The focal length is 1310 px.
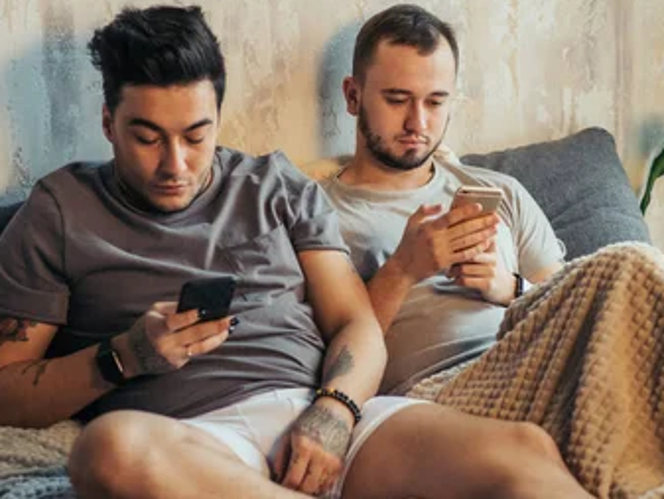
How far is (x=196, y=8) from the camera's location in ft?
6.76

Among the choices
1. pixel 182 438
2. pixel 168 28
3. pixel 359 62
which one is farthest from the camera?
pixel 359 62

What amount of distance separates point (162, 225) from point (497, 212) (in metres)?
0.62

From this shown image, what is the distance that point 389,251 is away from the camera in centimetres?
231

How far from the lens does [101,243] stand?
1.97m

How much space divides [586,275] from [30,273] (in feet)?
2.67

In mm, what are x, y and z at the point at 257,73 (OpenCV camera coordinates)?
(-140, -328, 2442)

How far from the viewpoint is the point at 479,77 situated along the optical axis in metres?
2.74

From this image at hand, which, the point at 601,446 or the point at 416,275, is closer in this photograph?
the point at 601,446

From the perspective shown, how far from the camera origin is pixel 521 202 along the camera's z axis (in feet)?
7.92

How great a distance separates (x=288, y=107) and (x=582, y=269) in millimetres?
792

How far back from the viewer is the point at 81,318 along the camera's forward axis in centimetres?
197

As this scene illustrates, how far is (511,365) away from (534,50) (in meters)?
1.06

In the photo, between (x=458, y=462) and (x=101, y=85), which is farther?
(x=101, y=85)

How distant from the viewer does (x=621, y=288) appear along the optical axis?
1844 millimetres

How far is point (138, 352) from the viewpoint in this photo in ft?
5.99

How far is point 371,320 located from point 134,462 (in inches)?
24.2

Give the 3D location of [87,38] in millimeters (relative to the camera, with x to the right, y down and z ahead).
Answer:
(-422, -364, 2256)

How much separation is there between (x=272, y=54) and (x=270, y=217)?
46 centimetres

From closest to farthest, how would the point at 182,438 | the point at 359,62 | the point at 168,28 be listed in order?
the point at 182,438 → the point at 168,28 → the point at 359,62

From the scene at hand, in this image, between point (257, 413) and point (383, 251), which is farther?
point (383, 251)

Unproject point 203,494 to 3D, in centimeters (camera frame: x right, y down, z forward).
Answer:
(-16, 30, 162)

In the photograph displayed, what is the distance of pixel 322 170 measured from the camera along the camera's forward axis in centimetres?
242
